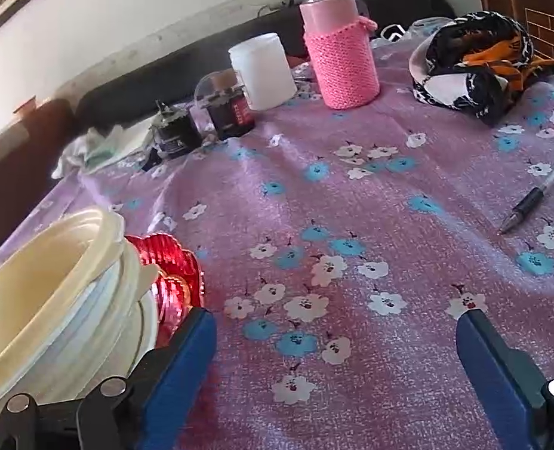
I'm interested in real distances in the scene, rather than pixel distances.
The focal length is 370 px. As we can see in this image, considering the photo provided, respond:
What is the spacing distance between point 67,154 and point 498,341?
84.6cm

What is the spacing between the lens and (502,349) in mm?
77

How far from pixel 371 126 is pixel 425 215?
0.169 metres

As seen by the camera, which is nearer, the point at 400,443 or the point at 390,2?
the point at 400,443

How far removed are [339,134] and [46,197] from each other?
60.7cm

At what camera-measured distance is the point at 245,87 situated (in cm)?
49.8

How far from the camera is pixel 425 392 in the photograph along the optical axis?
14.4 centimetres

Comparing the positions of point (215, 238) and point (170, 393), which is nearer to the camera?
point (170, 393)

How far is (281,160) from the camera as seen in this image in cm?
37.2

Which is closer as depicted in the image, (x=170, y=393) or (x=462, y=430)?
(x=170, y=393)

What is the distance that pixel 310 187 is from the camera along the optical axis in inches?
12.42

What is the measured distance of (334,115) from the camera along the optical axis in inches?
16.96

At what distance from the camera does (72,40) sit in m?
1.596

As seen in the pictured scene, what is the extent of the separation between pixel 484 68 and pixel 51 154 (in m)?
1.889

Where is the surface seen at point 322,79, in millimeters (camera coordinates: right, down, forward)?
(53, -184, 437)

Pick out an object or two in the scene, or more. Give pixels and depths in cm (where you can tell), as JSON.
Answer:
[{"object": "white jar", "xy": [264, 70], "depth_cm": 51.6}, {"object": "pink-sleeved flask", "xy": [338, 52], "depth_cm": 39.9}, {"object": "patterned cloth", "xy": [479, 64]}, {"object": "pen", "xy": [544, 186], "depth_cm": 20.7}]

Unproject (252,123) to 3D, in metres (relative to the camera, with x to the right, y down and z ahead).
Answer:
(-0.037, -0.142, 0.507)

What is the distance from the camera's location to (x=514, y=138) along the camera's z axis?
26.8 cm
